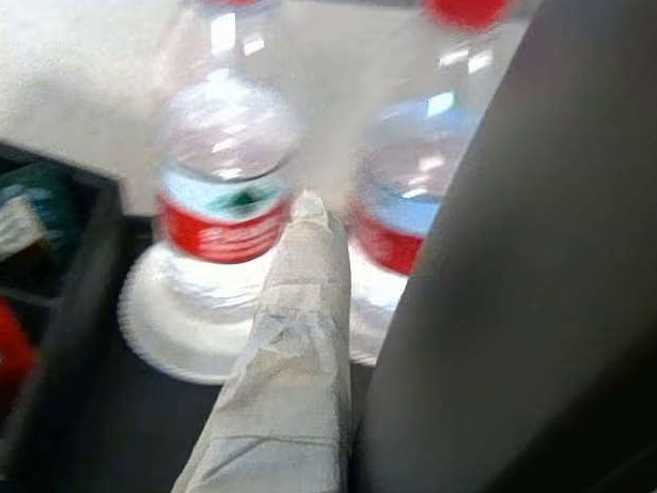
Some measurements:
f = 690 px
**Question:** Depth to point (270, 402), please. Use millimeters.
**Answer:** 87

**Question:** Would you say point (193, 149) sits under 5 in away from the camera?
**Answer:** no

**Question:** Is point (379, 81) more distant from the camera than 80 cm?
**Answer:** no

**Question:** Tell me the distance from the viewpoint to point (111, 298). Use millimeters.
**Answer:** 337

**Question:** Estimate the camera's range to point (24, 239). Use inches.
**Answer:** 13.1

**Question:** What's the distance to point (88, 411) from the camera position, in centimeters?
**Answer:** 30.8

